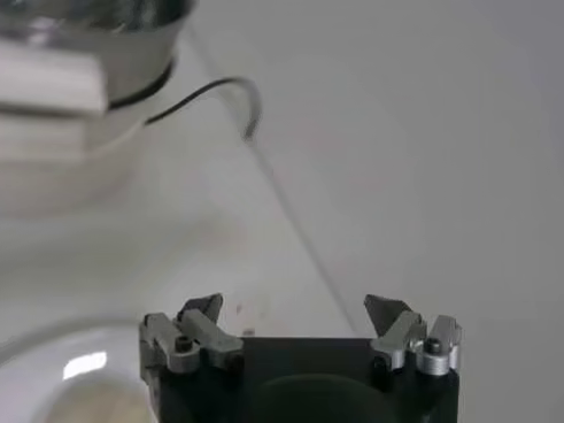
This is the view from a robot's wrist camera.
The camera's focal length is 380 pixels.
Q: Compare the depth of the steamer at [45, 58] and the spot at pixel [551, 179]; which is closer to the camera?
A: the steamer at [45, 58]
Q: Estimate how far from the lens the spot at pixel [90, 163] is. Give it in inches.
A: approx. 15.7in
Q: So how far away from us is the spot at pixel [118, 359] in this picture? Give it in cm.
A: approx. 32.3cm
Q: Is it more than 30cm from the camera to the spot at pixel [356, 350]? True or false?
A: false
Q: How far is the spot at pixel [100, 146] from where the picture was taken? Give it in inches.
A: approx. 15.0in
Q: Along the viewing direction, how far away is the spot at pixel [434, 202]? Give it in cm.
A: approx. 43.6cm
